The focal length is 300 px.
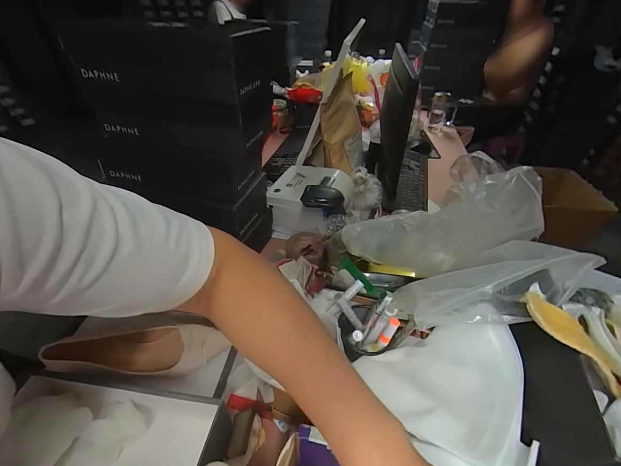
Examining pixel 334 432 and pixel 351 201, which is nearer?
pixel 334 432

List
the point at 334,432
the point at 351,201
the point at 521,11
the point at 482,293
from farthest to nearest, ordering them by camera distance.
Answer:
the point at 521,11, the point at 351,201, the point at 482,293, the point at 334,432

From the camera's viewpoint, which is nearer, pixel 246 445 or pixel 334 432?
pixel 334 432

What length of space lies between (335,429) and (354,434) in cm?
1.3

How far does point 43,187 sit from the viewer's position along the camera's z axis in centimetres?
17.0

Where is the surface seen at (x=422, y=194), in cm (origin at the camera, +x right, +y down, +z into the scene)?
(36.9, -12.7, 98.8)

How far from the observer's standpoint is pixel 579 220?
138.5cm

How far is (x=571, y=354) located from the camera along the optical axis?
399mm

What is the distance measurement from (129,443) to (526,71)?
2673 millimetres

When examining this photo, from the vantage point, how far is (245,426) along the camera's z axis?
1.439 feet

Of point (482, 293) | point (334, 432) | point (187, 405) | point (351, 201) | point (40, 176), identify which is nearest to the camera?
point (40, 176)

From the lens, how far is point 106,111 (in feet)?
1.78

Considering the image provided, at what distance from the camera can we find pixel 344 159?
0.90 m

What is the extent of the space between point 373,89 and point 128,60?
118.4 cm

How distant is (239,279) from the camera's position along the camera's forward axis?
0.887 feet

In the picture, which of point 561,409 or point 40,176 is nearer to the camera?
point 40,176

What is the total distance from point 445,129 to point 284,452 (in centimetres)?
148.5

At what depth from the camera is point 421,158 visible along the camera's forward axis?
112.1 cm

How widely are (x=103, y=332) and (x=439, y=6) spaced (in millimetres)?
1953

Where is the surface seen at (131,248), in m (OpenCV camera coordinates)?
(-0.124, 0.011, 0.208)

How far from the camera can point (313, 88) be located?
1280 mm

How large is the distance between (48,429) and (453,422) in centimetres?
49.7

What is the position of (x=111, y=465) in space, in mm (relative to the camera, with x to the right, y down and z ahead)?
(-269, 315, 409)
